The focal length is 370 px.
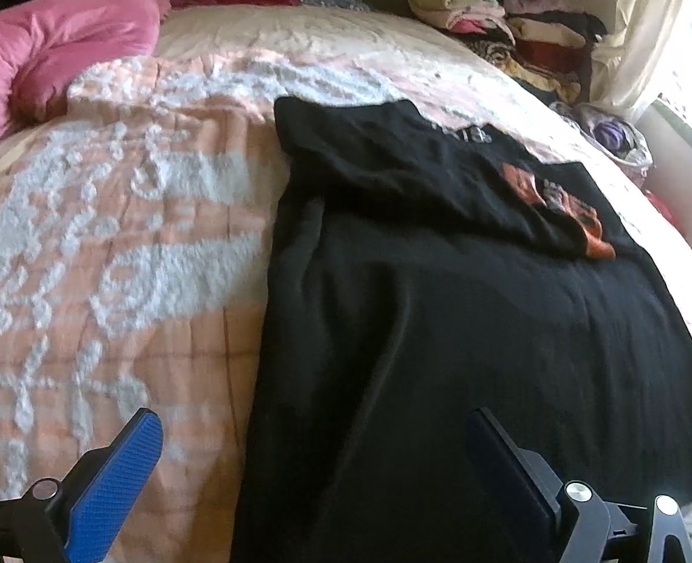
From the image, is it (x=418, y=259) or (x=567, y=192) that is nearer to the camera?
(x=418, y=259)

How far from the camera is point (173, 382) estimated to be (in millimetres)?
154

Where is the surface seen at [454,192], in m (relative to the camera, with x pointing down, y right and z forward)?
(-0.069, 0.084, 0.273)

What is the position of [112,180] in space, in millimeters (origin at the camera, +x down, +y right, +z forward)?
(-87, -186, 251)

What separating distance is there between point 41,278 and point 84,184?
0.336 feet

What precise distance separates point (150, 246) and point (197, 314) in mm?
69

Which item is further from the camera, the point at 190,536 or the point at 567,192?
the point at 567,192

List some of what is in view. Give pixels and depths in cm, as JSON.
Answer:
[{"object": "collar lettering", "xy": [461, 136], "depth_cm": 40.4}]

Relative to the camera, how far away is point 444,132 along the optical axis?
1.302 feet

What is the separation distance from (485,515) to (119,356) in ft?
0.642

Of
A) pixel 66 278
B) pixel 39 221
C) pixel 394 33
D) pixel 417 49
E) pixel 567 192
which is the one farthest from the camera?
pixel 394 33

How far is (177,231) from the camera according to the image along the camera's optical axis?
22.2 centimetres

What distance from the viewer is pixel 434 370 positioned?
0.576 feet

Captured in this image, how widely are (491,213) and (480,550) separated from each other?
0.233 m

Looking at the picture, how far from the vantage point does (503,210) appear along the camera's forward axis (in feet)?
0.943

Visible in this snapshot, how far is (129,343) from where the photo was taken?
0.161 meters

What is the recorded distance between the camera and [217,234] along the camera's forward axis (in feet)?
0.745

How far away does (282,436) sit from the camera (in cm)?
14.2
